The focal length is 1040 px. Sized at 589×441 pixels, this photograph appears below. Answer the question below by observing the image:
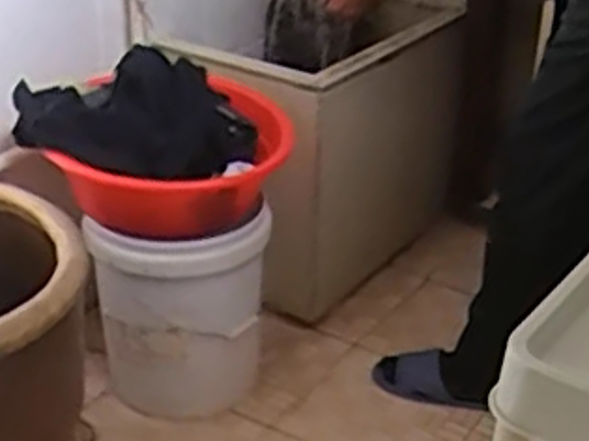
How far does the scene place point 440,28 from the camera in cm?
226.3

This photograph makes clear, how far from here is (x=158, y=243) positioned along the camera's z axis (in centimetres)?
169.8

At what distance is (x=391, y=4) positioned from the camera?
2.366m

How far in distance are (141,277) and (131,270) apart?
0.020 m

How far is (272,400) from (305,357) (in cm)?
9.2

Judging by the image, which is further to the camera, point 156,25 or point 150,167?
point 156,25

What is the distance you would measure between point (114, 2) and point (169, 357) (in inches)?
27.26

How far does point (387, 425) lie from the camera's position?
5.522ft

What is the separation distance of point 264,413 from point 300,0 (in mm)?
1025

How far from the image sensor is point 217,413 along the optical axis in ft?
5.868

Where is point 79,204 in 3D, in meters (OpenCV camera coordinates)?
(-0.351, -0.026, 1.718)

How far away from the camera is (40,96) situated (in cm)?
173.7

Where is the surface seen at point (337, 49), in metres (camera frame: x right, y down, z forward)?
(0.092, -0.367, 2.223)

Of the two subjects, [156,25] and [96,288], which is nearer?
[96,288]

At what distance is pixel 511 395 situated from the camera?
0.506 meters

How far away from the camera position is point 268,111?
175.6 cm

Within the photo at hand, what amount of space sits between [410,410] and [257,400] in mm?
270

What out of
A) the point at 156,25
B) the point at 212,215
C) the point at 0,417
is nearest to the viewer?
the point at 0,417

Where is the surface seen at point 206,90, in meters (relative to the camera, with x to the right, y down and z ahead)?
(-0.153, -0.227, 1.826)

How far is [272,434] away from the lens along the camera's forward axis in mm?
1746

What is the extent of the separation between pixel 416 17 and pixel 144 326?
3.236ft

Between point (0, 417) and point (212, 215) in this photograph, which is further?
point (212, 215)

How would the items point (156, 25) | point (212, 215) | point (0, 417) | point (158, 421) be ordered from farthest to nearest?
point (156, 25), point (158, 421), point (212, 215), point (0, 417)
